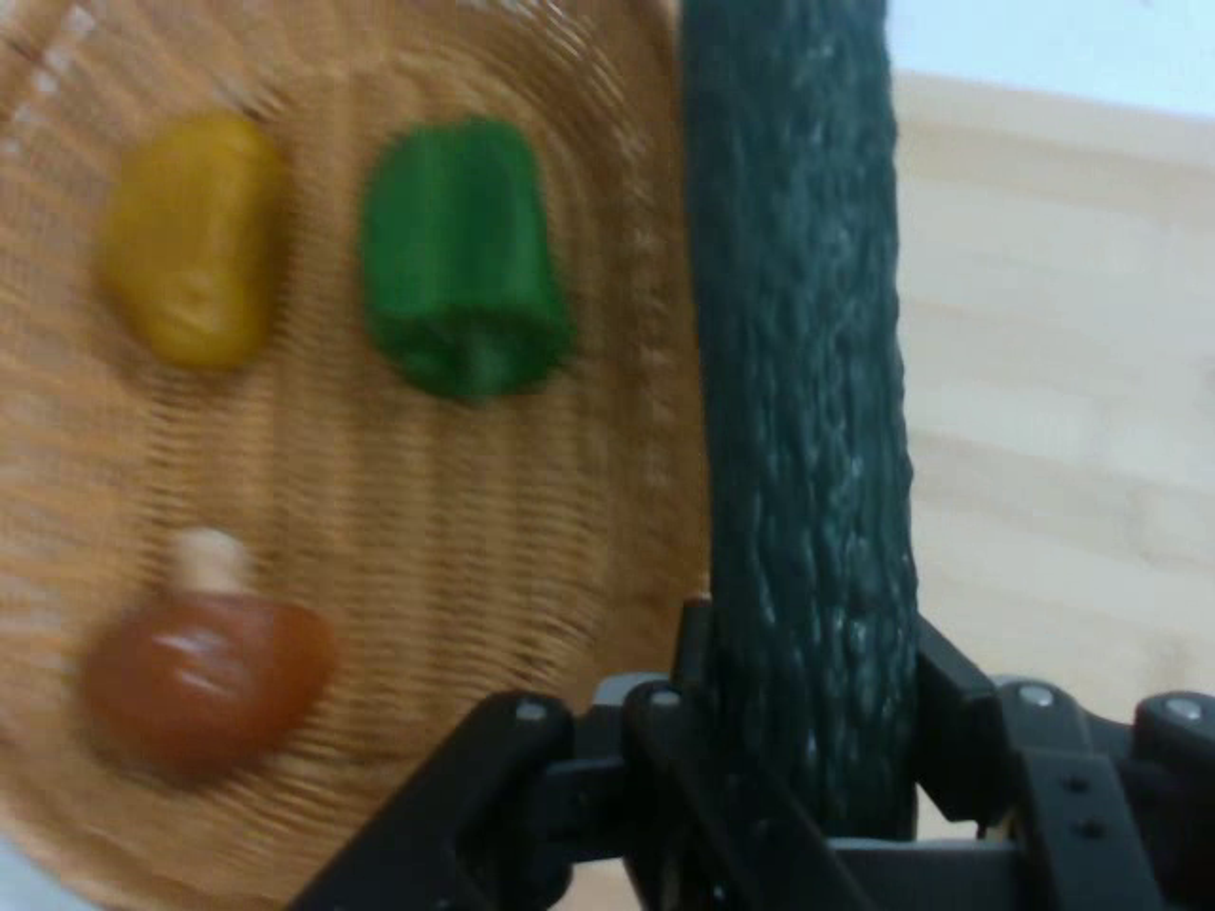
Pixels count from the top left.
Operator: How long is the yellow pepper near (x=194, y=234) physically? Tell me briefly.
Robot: Probably 8.7 cm.
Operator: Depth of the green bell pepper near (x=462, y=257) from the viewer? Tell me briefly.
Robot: Roughly 35.2 cm from the viewpoint.
